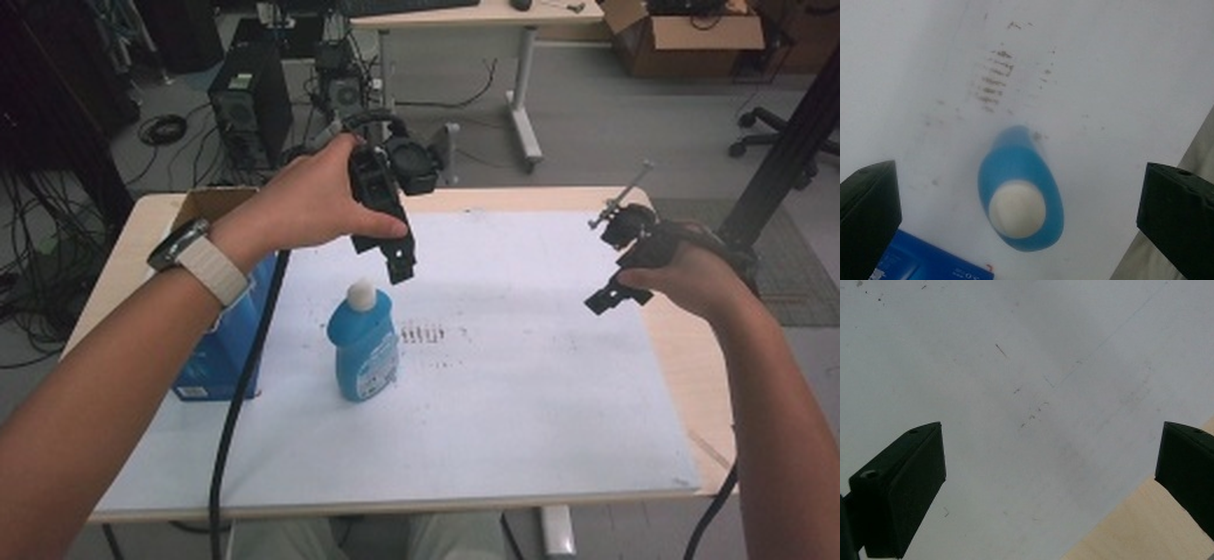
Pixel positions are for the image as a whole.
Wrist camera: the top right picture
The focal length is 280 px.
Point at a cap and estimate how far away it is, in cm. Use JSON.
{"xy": [1016, 208], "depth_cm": 15.3}
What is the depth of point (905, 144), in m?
0.36
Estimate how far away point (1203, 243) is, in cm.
7.0
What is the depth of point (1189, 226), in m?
0.07
